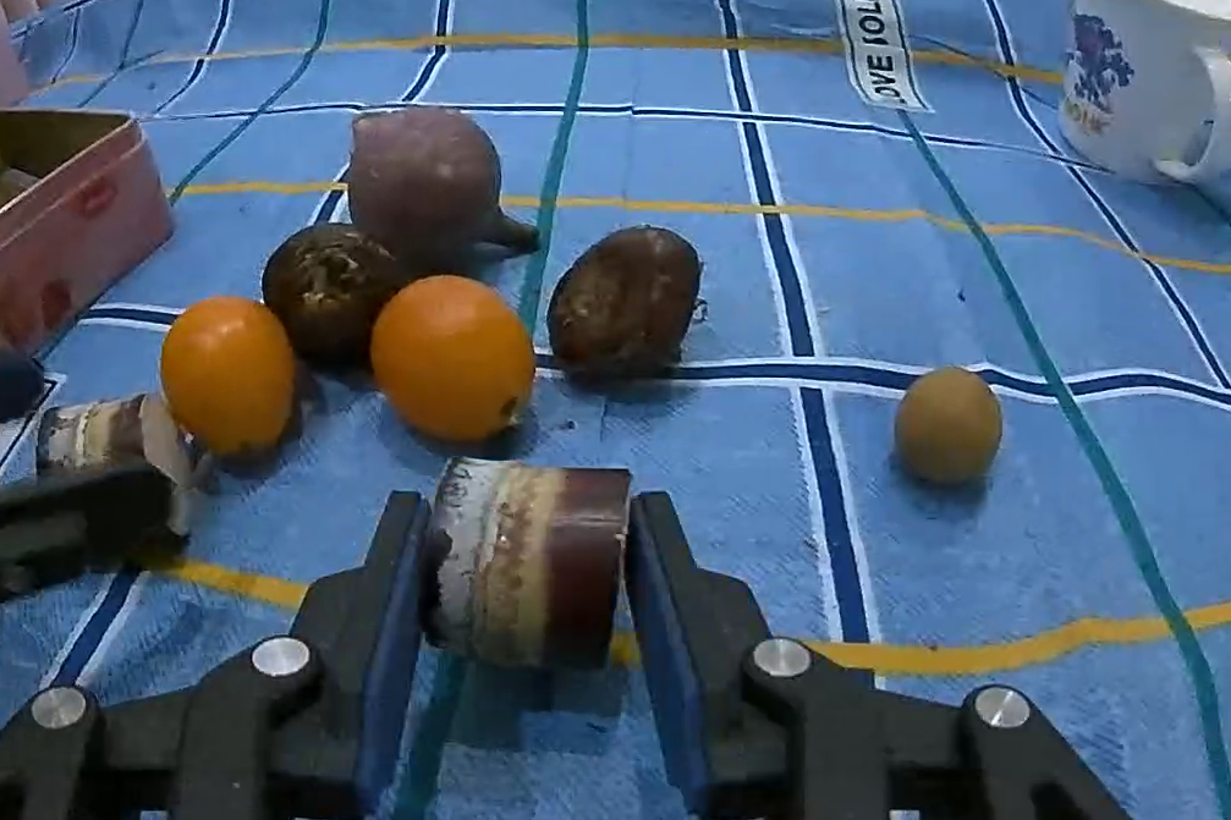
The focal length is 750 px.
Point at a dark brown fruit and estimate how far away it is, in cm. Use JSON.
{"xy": [625, 302], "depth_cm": 17.4}
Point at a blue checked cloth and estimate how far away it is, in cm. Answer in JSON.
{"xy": [1135, 611], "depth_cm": 10.9}
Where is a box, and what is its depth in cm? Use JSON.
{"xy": [48, 253], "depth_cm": 21.2}
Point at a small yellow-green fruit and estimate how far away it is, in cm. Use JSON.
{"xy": [951, 418], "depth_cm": 14.3}
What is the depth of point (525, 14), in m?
0.384
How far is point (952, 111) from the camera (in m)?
0.309
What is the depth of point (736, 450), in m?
0.164
